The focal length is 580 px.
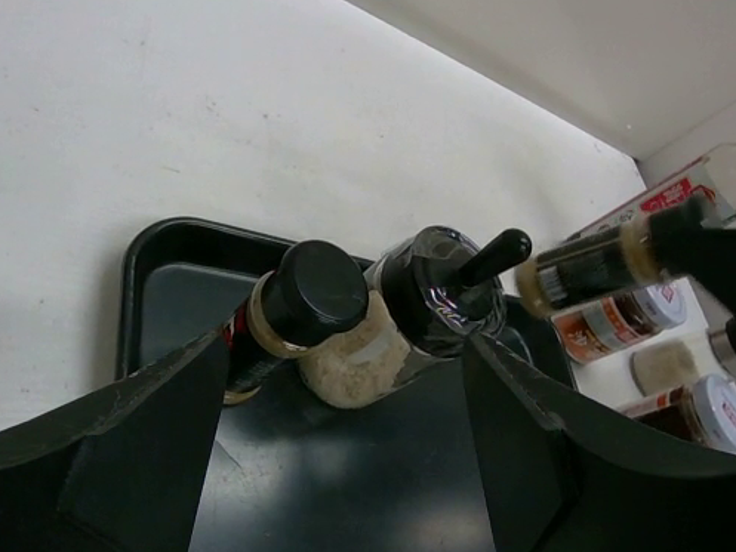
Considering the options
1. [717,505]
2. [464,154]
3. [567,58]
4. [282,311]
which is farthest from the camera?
[567,58]

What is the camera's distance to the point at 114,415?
0.298ft

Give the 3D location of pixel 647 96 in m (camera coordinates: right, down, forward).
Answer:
(0.388, -0.249, 0.802)

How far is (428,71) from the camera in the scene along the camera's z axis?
1.973 ft

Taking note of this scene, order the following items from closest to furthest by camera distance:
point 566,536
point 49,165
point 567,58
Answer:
point 566,536 → point 49,165 → point 567,58

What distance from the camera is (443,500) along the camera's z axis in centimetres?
34.9

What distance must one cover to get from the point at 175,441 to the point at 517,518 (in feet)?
0.215

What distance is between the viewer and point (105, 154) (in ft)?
1.054

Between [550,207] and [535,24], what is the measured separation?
0.731ft

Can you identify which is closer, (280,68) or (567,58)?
(280,68)

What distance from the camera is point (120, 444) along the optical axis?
0.289ft

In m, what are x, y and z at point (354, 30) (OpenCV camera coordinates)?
(-0.013, -0.235, 0.551)

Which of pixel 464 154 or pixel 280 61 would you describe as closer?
pixel 280 61

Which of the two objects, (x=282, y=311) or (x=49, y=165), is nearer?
(x=282, y=311)

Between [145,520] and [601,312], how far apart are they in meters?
0.435

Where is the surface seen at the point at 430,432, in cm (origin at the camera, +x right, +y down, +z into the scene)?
(4.0, 10.0, 36.8)

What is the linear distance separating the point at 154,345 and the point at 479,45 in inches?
21.89

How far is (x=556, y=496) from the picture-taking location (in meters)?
0.076

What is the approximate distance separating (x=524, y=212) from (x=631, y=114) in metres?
0.371

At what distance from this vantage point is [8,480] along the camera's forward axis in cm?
6.2

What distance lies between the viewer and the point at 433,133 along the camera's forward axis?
1.796 feet

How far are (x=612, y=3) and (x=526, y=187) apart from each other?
0.812ft

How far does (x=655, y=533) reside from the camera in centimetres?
5.2
